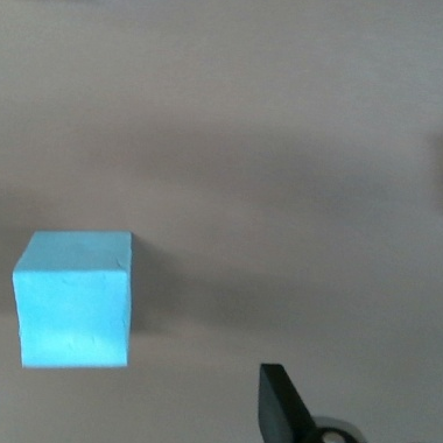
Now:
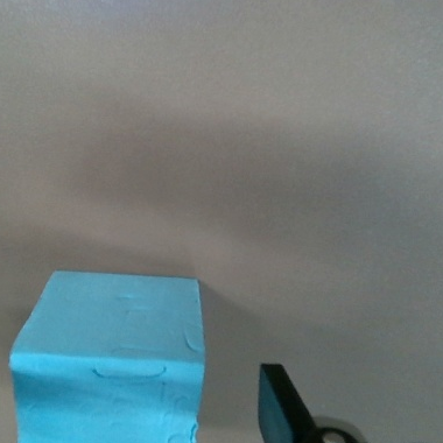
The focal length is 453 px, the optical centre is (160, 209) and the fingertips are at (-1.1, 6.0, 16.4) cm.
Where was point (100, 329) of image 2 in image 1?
[67, 259]
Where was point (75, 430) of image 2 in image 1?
[55, 316]
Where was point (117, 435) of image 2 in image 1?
[80, 320]
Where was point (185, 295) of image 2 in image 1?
[121, 240]
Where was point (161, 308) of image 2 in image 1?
[104, 247]
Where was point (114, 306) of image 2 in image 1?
[74, 247]
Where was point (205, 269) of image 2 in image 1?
[135, 224]
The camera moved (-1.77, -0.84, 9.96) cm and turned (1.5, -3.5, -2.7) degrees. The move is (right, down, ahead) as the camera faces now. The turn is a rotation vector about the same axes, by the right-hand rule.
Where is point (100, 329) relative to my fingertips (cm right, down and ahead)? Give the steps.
Same point in image 1: (67, 259)
Lens distortion: small
With the camera's turn undone = (67, 259) rotated by (-1.5, 3.5, 2.7) degrees = (93, 267)
Shift in y = 267 - 329 = -62 px
Pixels from centre = 267 - 209 = 58 px
Depth = (focal length × move down - pixels from centre × move ahead) / shift = (453 × (-0.84) - 58 × 9.96) / (-62) = (-380.52 - 577.68) / (-62) = -958.2 / (-62) = 15.5 cm
Right of the camera = (x - centre x) × depth / focal length = (100 - 160) × 15.5 / 453 = -2.1 cm
Down from the camera = (y - centre y) × depth / focal length = (329 - 209) × 15.5 / 453 = 4.1 cm
Offset = (right, down, depth) - fingertips = (-2.1, 4.1, 15.5) - (-1.1, 6.0, 16.4) = (-1.0, -1.9, -0.9) cm
Would the fingertips close on that exact spot? no
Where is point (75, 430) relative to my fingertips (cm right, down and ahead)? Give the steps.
Same point in image 1: (55, 316)
Lens distortion: small
With the camera's turn undone = (55, 316) rotated by (-1.5, 3.5, 2.7) degrees = (78, 323)
Shift in y = 323 - 430 = -107 px
Pixels from centre = 323 - 209 = 114 px
Depth = (focal length × move down - pixels from centre × move ahead) / shift = (453 × (-0.84) - 114 × 9.96) / (-107) = (-380.52 - 1135.44) / (-107) = -1515.96 / (-107) = 14.2 cm
Right of the camera = (x - centre x) × depth / focal length = (75 - 160) × 14.2 / 453 = -2.7 cm
Down from the camera = (y - centre y) × depth / focal length = (430 - 209) × 14.2 / 453 = 6.9 cm
Offset = (right, down, depth) - fingertips = (-2.7, 6.9, 14.2) - (-1.1, 6.0, 16.4) = (-1.6, 0.9, -2.2) cm
Would the fingertips close on that exact spot? yes
